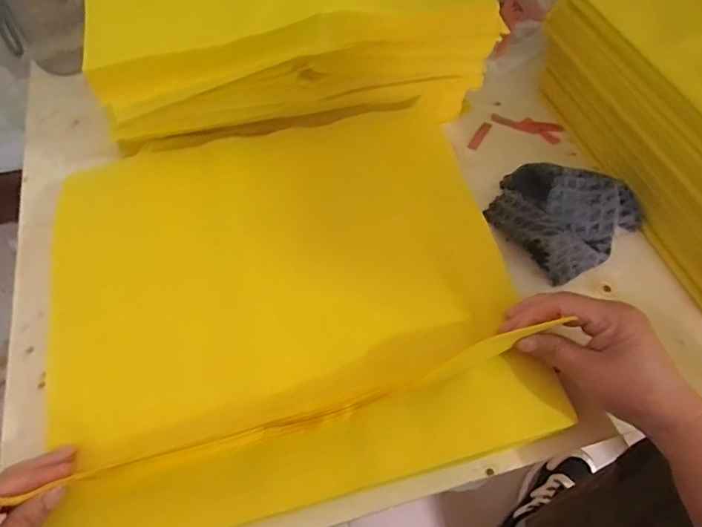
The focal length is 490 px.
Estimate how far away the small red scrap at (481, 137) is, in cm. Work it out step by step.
Edge pixels: (488, 122), (470, 149)
Real size ≈ 3.6 cm
Apparent size = √((488 - 470)² + (149 - 122)²) = 32 px
Distance = focal length × real size / apparent size = 490 × 3.6 / 32 = 55.1 cm
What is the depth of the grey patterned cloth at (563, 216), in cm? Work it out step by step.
Edge pixels: (517, 168), (609, 258)
Real size ≈ 12.1 cm
Apparent size = √((609 - 517)² + (258 - 168)²) = 129 px
Distance = focal length × real size / apparent size = 490 × 12.1 / 129 = 46.0 cm
